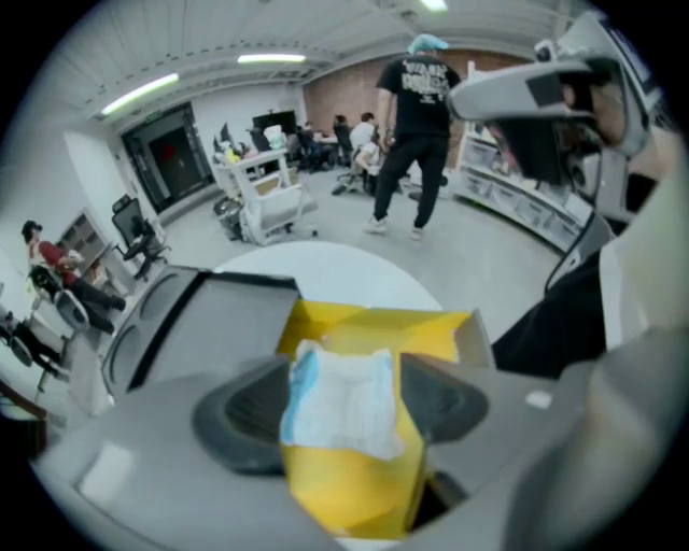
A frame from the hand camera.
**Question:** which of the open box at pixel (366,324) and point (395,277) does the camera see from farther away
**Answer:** Point (395,277).

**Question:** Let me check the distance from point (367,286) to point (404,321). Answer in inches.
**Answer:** Around 4in.

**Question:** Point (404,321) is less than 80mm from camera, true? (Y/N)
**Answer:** N.

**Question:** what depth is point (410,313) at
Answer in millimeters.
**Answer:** Around 153mm.

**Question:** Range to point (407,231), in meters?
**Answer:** Around 1.53m.

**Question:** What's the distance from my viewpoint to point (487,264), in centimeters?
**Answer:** Around 118cm.

